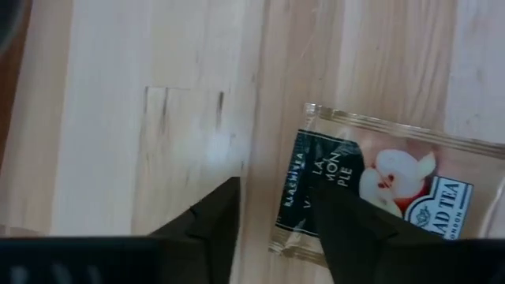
**Question:** Is 6.6 cm more than the distance from the fingertips to the pale tea sachet @ (394,189)? Return JSON.
**Answer:** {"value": true}

